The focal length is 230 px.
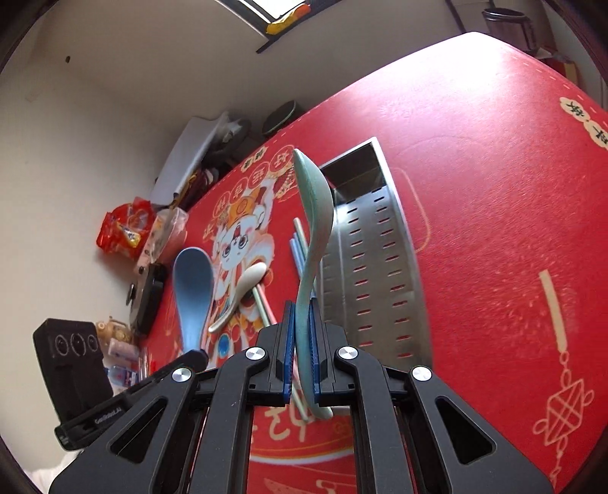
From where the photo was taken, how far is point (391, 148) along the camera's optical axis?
0.926 ft

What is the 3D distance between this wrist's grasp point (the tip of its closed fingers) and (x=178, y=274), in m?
0.113

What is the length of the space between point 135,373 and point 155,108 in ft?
4.584

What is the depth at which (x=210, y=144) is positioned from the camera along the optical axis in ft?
3.316

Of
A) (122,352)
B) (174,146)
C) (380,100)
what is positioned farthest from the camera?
(174,146)

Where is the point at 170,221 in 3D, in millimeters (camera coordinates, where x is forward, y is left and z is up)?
(682, 425, 101)

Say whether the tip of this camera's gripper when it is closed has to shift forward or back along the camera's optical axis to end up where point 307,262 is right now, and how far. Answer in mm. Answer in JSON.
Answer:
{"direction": "back", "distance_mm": 18}

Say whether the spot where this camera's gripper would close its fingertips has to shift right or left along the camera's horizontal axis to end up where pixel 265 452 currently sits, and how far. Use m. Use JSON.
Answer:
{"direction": "left", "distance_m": 0.042}

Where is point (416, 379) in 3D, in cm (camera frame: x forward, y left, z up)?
(6.2, -3.9, -4.2)

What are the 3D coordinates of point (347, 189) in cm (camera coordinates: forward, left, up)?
(30.4, -6.4, 8.5)

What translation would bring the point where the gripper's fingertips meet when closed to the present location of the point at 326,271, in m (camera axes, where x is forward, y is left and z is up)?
(0.139, -0.029, 0.014)

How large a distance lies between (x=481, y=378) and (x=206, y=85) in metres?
1.465

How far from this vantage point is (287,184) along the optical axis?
0.414 metres

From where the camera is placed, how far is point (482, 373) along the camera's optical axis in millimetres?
122

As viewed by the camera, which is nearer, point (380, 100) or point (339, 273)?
point (339, 273)

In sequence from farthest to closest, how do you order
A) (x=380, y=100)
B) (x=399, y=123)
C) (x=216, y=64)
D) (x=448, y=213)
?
(x=216, y=64)
(x=380, y=100)
(x=399, y=123)
(x=448, y=213)

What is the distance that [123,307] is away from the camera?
73.1 cm

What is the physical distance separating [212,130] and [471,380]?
1.280 meters

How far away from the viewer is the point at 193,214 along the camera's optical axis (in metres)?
0.738

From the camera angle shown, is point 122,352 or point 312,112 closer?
point 312,112

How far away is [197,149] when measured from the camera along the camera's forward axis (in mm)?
1034

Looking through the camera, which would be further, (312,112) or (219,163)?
(219,163)

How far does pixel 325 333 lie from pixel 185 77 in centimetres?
142.2

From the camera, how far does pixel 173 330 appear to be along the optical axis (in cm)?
49.5

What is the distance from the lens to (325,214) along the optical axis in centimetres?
10.8

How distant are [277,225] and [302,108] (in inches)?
37.84

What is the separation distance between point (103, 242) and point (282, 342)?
39.20 inches
